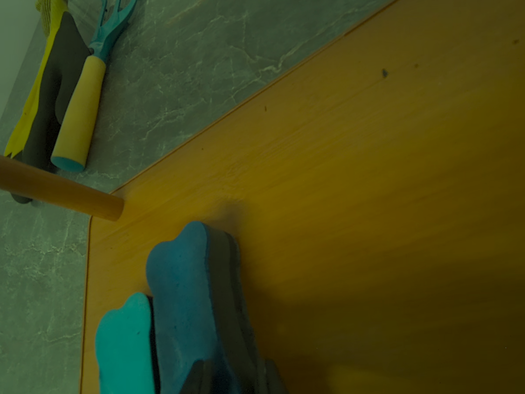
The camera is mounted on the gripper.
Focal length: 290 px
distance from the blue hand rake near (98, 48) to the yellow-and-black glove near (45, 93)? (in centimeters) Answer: Approximately 6.5 centimetres.
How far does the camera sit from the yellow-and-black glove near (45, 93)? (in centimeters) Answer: The yellow-and-black glove near (45, 93) sits about 26.3 centimetres away.
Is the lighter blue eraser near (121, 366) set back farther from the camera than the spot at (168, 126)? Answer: nope
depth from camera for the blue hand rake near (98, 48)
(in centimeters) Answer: About 27.2 centimetres from the camera.
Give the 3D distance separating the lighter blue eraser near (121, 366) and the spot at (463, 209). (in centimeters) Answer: Roughly 13.4 centimetres.
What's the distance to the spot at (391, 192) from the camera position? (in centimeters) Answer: The camera is 11.0 centimetres from the spot at (391, 192).
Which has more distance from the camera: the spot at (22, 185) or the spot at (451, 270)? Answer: The spot at (22, 185) is the farther one.
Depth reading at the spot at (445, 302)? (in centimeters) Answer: Its depth is about 9.2 centimetres.
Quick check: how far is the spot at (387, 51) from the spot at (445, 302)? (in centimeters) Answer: My estimate is 9.3 centimetres.
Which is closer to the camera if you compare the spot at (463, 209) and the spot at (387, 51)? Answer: The spot at (463, 209).
